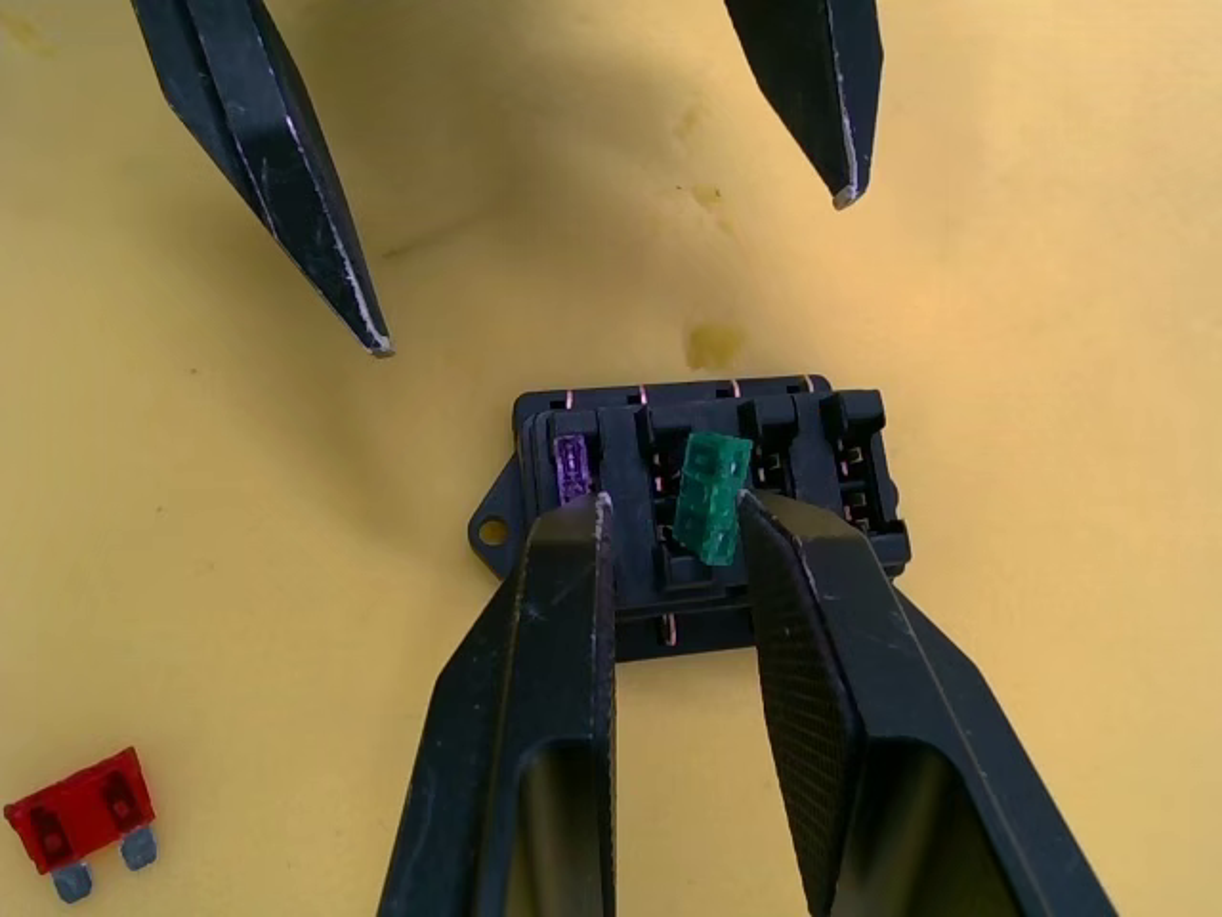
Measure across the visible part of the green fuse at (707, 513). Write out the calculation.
True size ≈ 1.9 cm
Edge pixels: (700, 559), (720, 437)
Size in pixels = sqrt((720 - 700)^2 + (559 - 437)^2) = 124 px
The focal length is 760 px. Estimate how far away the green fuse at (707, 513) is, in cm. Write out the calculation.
Distance from the camera = focal length * true size / size in pixels = 760 * 1.9 / 124 = 11.6 cm
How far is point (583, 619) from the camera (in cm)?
6.8
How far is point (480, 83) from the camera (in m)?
0.163
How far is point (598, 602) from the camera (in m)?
0.070
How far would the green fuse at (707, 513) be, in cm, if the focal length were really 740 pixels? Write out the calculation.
Distance from the camera = focal length * true size / size in pixels = 740 * 1.9 / 124 = 11.3 cm
